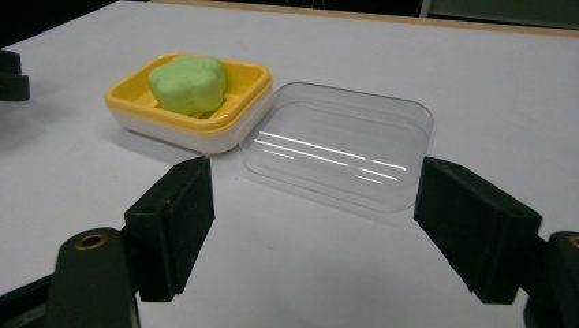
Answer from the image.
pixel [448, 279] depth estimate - 15.4 cm.
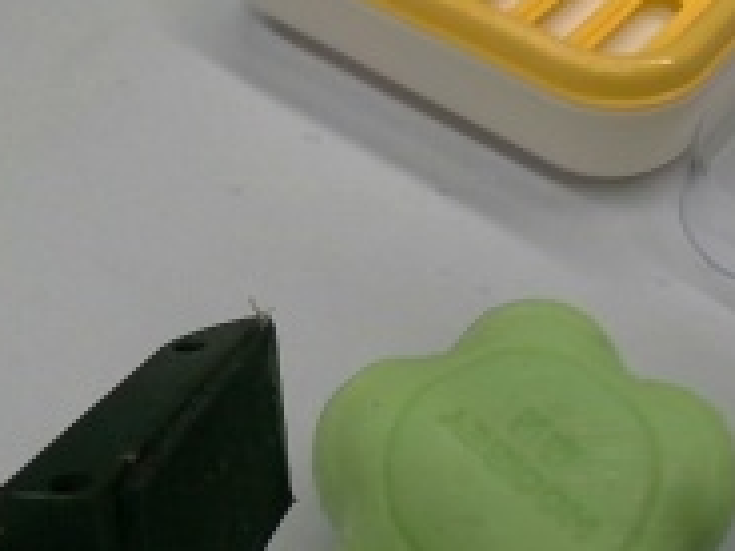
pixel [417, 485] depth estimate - 11.7 cm.
